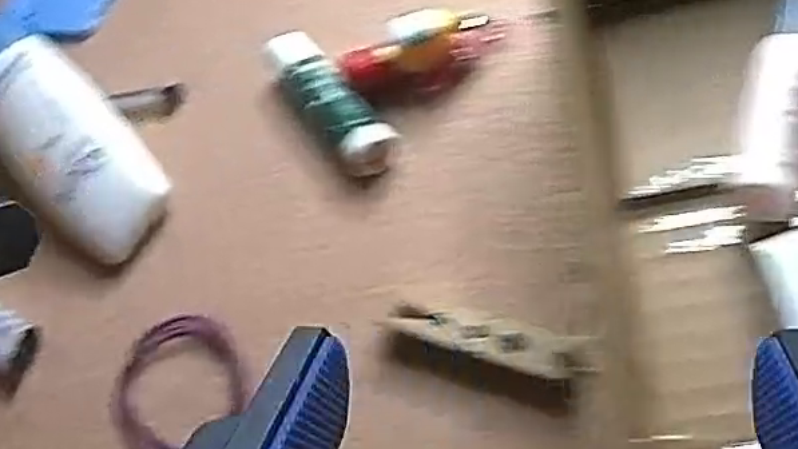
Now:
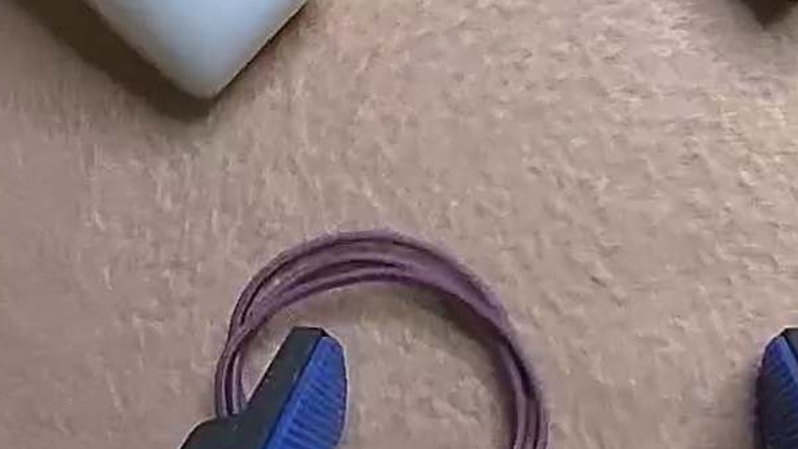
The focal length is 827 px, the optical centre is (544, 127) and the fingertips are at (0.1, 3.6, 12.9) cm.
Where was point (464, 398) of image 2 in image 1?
[213, 387]
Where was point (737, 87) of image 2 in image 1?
[343, 224]
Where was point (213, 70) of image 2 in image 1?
[117, 252]
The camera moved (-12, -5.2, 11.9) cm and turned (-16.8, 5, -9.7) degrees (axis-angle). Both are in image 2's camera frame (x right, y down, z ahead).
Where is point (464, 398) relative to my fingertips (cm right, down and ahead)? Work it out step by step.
Same point in image 1: (213, 387)
Lens distortion: too large to triangulate
Estimated depth: about 12.4 cm
Right of the camera = (x - centre x) * depth / focal length = (464 - 544) * 12.4 / 827 = -1.2 cm
Down from the camera = (y - centre y) * depth / focal length = (398 - 127) * 12.4 / 827 = 4.1 cm
From the fingertips = (right, down, depth) - fingertips = (-1.2, 4.1, 12.4) - (0.1, 3.6, 12.9) = (-1.3, 0.5, -0.5) cm
Between the fingers? yes
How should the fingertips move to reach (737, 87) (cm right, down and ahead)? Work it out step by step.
Same point in image 1: (343, 224)
Lens distortion: small
With the camera's turn undone = (343, 224) rotated by (16.8, -5, 9.7) degrees = (268, -64)
Shift in x = 268 - 737 = -469 px
Pixels from centre = 268 - 544 = -276 px
Depth = (focal length * move right - pixels from centre * move ahead) / shift = (827 * (-12) - (-276) * 11.9) / (-469) = (-9924 - (-3284.4)) / (-469) = -6639.6 / (-469) = 14.2 cm
Right of the camera = (x - centre x) * depth / focal length = (737 - 544) * 14.2 / 827 = 3.3 cm
Down from the camera = (y - centre y) * depth / focal length = (87 - 127) * 14.2 / 827 = -0.7 cm
From the fingertips = (right, down, depth) - fingertips = (3.3, -0.7, 14.2) - (0.1, 3.6, 12.9) = (3.2, -4.3, 1.3) cm
Between the fingers? no
